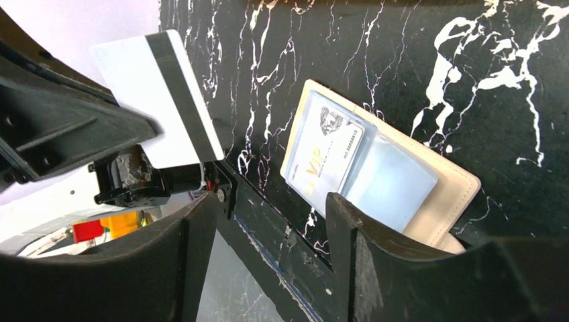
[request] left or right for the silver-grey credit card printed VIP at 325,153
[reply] right
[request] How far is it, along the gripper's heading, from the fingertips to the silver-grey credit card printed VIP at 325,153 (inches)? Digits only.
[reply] 3.1
